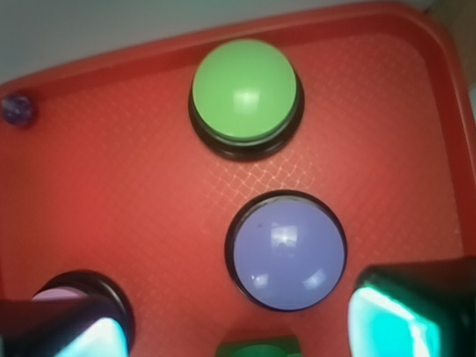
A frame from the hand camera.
How wide is the green button from the gripper's point of view? Report lengths in centimetres. No need to be exact. Answer in JSON.
=> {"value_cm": 7}
